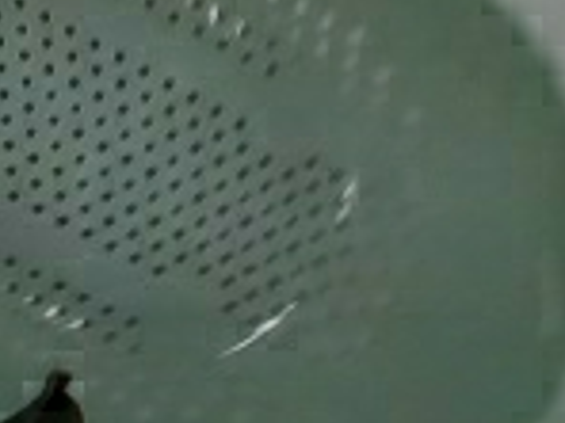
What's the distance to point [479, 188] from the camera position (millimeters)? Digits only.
308

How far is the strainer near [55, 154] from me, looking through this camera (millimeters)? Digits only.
282

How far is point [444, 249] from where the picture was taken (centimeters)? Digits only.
30.9

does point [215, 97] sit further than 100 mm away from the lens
yes

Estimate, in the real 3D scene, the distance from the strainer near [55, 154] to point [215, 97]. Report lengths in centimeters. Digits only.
4.2

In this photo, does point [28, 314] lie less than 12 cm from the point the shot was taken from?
no

